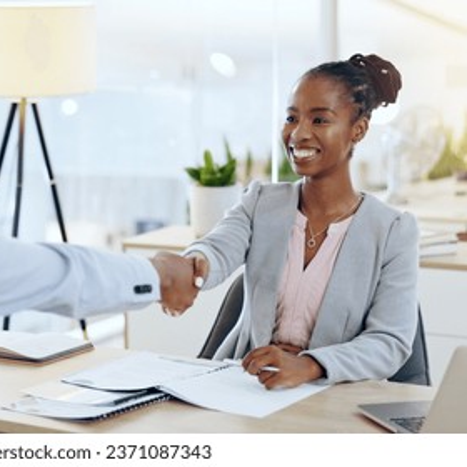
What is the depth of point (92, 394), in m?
4.17
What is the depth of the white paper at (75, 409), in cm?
400.2
